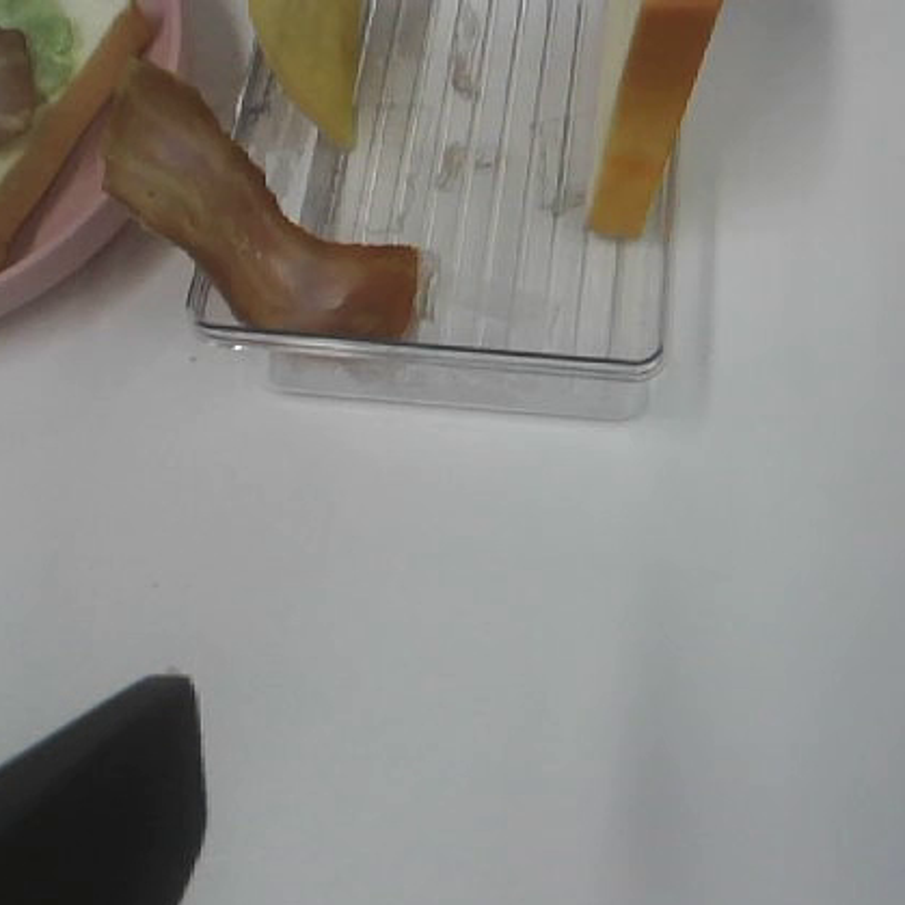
[request] For a straight-on approach to the bacon strip near (182,173), what lateral and vertical repositioning does the gripper need first? No need to be exact. Write numbers in words.
[reply] Left by eleven centimetres; up by four centimetres.
[request] How far apart are the fingertips and the plate near (76,221)? No need to be exact. Write numbers in words.
[reply] Twenty-eight centimetres.
[request] How far must you still advance to be level with the bacon strip near (182,173)? No need to be exact. Write numbers in words.
[reply] Twenty centimetres.
